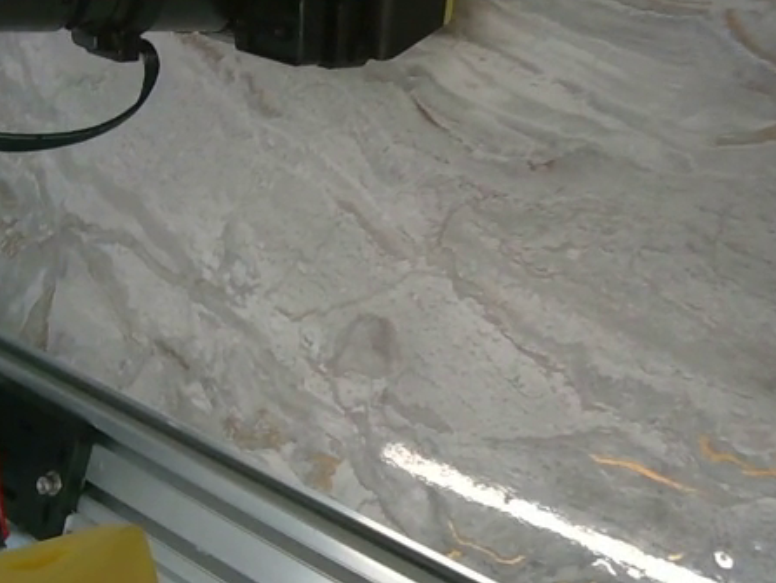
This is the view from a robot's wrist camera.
What is the distance that the fingertips are from the rail located at (268, 521)? Tell me briefly. Answer: About 26.5 centimeters.
